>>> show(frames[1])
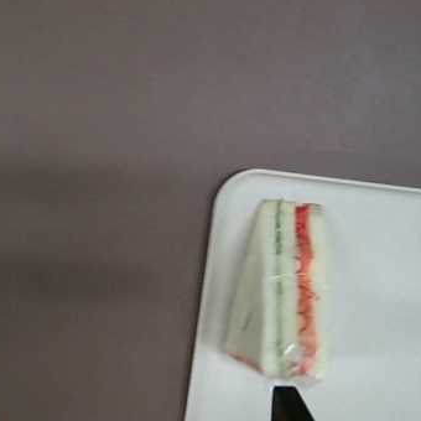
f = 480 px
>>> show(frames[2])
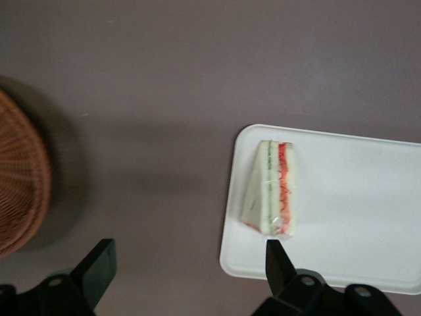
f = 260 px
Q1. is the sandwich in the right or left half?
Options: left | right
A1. right

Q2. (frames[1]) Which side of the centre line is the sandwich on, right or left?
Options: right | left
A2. right

